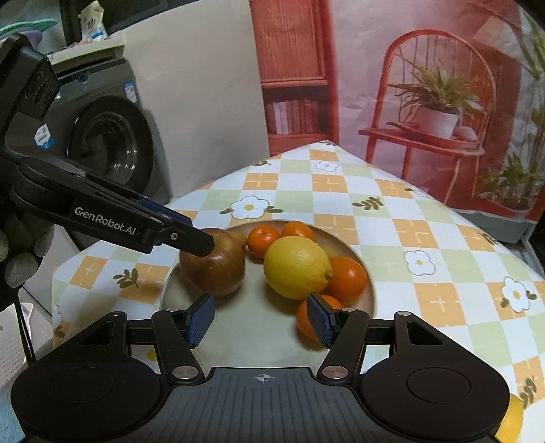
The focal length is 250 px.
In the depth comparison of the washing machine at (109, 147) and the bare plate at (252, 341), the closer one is the bare plate.
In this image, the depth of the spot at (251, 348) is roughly 8.2 inches.
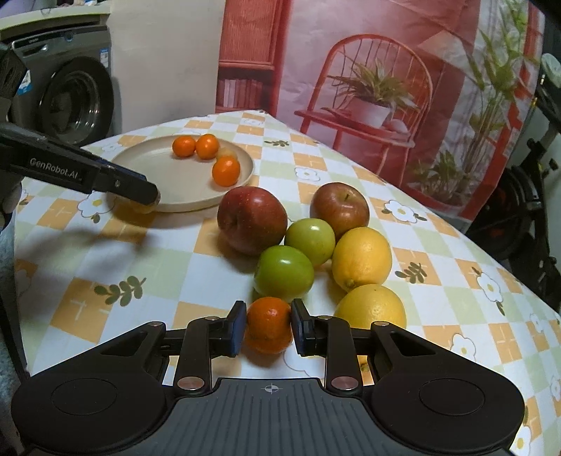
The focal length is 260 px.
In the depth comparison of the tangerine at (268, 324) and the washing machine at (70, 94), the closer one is the tangerine.
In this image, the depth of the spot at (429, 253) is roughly 12.0 inches.
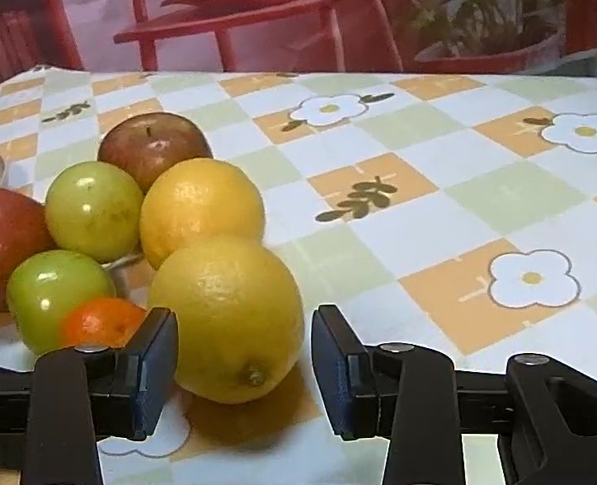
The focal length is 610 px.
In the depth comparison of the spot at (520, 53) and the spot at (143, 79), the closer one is the spot at (143, 79).
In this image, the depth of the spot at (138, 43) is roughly 37.2 inches.
